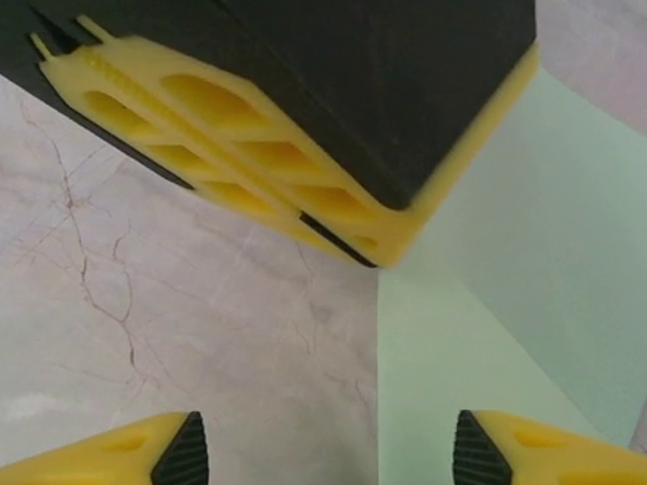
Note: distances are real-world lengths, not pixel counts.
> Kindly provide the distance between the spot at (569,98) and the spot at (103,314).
16.3 centimetres
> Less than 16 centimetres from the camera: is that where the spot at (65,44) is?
Yes
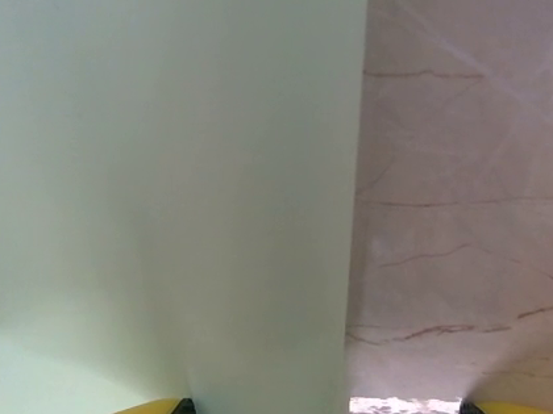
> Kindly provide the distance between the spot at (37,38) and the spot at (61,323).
5.3 centimetres
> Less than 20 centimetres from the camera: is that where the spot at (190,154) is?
Yes
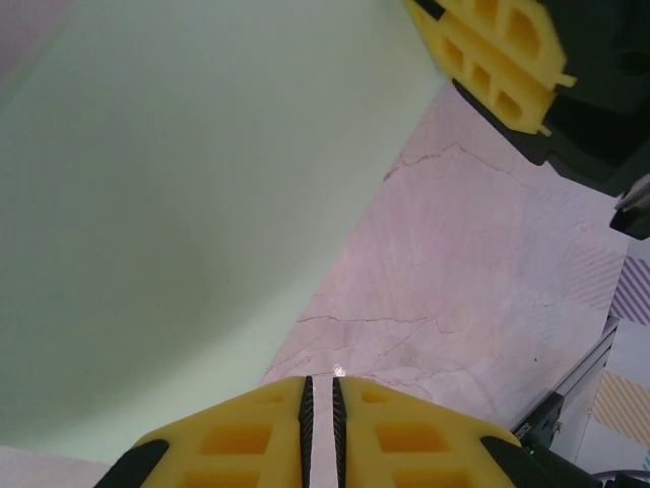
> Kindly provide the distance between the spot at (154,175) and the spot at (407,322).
13.5 centimetres
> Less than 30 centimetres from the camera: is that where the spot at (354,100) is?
Yes
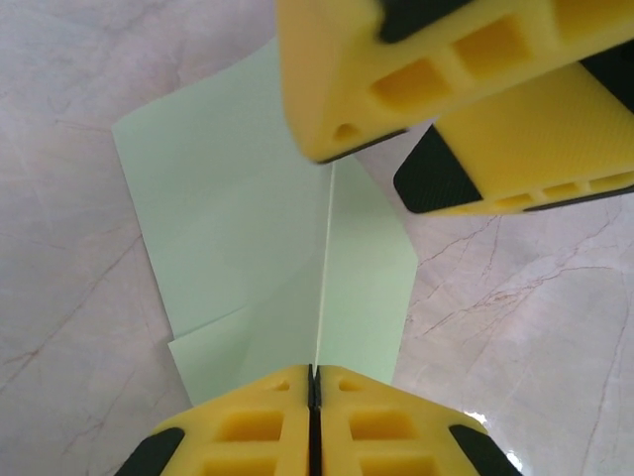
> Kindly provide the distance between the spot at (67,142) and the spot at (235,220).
7.2 centimetres
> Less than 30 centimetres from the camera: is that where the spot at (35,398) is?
Yes
